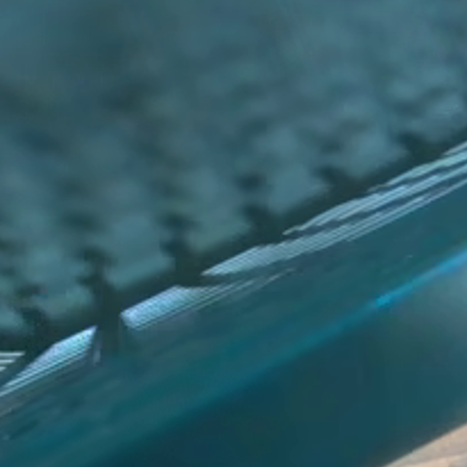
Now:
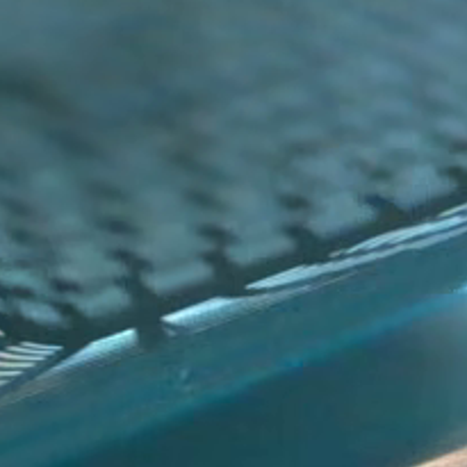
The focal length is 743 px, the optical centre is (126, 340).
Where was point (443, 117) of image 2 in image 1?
[393, 81]
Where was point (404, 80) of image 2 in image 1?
[353, 46]
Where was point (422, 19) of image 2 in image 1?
out of view
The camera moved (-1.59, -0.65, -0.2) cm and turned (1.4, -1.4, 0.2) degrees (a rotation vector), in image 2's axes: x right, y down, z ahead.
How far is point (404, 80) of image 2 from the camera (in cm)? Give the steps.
Same point in image 1: (353, 46)
Lens distortion: small
Corrected for the turn = (353, 46) rotated by (-1.4, 1.4, -0.2) degrees = (370, 64)
Disparity in x = 370 − 404 = -34 px
Pixels from centre = 370 − 126 = 244 px
Depth = (focal length × move right − pixels from centre × move ahead) ÷ disparity = (743 × (-1.59) − 244 × (-0.2)) ÷ (-34) = (-1181.37 − (-48.8)) ÷ (-34) = -1132.57 ÷ (-34) = 33.3 cm
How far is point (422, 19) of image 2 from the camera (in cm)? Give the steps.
Same point in image 1: out of view, so can't triangulate
Depth by eye ≈ 32.3 cm
